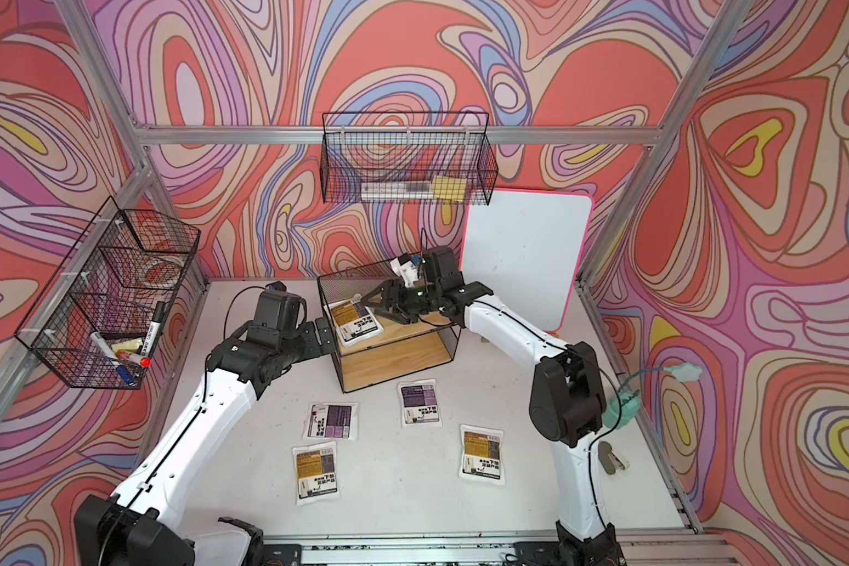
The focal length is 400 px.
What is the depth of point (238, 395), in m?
0.497
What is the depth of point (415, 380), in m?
1.004
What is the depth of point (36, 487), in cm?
66.5
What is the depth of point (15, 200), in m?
0.625
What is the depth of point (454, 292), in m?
0.731
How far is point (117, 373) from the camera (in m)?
0.702
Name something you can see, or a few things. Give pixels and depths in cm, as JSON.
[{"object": "yellow sponge in basket", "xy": [458, 187], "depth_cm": 92.6}, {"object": "white eraser in basket", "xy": [406, 189], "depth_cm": 84.4}]
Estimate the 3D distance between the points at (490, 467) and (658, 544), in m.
0.341
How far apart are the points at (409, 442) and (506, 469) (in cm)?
21.4
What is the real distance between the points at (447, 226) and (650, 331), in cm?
57.2
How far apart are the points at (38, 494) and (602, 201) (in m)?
1.373
